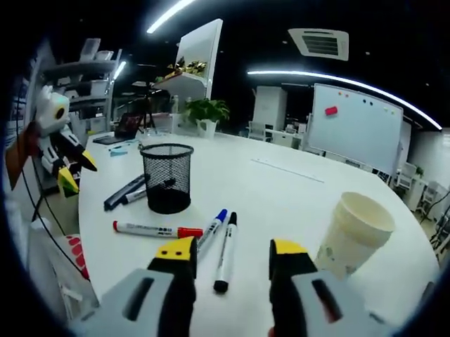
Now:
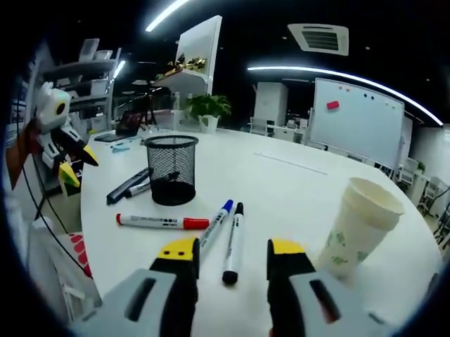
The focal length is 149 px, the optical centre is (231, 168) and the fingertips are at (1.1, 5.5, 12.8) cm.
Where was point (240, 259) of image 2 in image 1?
[231, 269]
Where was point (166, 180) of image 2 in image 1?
[163, 187]
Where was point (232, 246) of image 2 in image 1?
[224, 257]
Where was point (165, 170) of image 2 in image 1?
[161, 178]
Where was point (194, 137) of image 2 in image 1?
[189, 147]
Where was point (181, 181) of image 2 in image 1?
[177, 189]
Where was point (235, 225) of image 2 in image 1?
[228, 235]
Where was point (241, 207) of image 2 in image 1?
[235, 217]
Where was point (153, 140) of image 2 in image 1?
[150, 149]
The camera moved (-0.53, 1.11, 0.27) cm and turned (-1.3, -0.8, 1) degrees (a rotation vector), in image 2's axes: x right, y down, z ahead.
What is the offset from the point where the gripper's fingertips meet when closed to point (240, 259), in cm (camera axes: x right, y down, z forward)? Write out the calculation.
Same point in image 1: (231, 269)
Lens distortion: too large to triangulate
Depth by eye: about 13.0 cm
Right of the camera: about 0.9 cm
Down from the camera: about 9.1 cm
Offset = (right, down, depth) - fingertips = (0.9, 9.1, 13.0) - (1.1, 5.5, 12.8) = (-0.2, 3.6, 0.2) cm
If I closed now, would that point be between the fingertips? no
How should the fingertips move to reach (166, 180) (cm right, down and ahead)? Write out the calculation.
Same point in image 1: (163, 187)
Lens distortion: small
Without the rotation = (163, 187) rotated by (1.3, 0.8, -1) degrees = (166, 185)
Disparity in y = 185 - 180 = 5 px, too small to triangulate
Depth by eye: about 20.0 cm
Right of the camera: about -9.3 cm
Down from the camera: about 1.6 cm
Offset = (right, down, depth) - fingertips = (-9.3, 1.6, 20.0) - (1.1, 5.5, 12.8) = (-10.4, -3.9, 7.2) cm
If I closed now, would that point be between the fingertips? no
